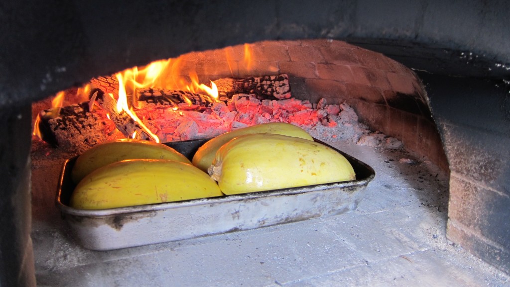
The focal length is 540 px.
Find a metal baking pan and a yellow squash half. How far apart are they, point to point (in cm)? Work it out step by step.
Metal baking pan: at (206, 210), depth ≈ 70.9 cm
Yellow squash half: at (141, 184), depth ≈ 70.1 cm
Offset in the image plane ≈ 9.1 cm
Depth offset = 70.9 − 70.1 = 0.8 cm
Distance = √(offset in the image plane² + depth offset²) = √(9.1² + 0.8²) = 9.1 cm
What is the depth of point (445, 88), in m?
0.721
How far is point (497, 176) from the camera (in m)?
0.705
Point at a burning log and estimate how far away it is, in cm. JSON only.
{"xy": [173, 99], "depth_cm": 115.1}
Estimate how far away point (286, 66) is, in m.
1.206
